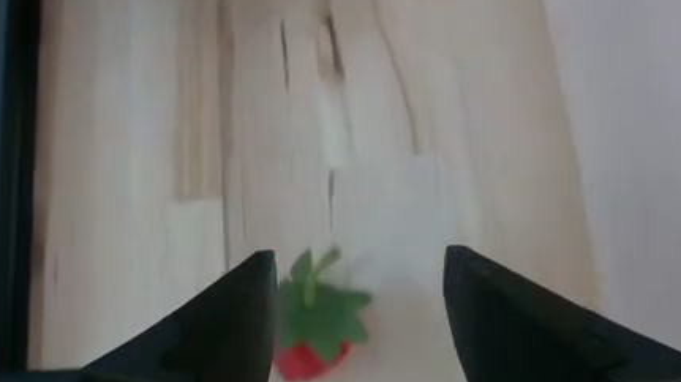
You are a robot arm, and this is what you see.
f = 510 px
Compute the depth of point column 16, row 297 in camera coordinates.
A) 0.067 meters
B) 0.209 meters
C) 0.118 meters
B)
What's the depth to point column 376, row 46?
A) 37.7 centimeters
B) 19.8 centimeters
B)
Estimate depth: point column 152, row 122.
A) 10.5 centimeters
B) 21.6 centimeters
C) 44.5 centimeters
B)
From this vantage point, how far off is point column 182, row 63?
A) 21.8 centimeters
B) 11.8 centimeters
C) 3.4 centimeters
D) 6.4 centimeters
A)
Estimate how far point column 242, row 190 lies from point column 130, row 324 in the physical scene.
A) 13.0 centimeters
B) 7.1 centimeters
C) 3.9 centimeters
B)
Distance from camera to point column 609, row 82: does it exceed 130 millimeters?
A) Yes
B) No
A)
